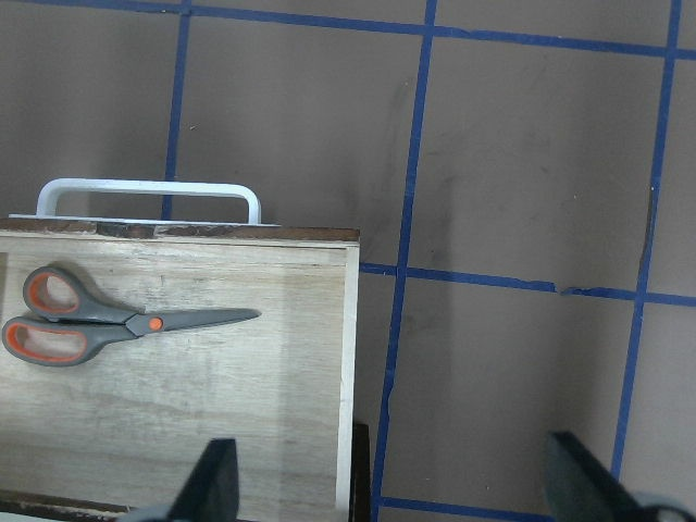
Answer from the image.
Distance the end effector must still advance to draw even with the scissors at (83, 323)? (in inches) 10
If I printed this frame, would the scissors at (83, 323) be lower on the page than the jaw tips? no
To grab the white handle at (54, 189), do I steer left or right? left
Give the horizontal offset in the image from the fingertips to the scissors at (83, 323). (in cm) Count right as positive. -23
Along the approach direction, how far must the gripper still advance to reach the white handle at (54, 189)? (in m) 0.23
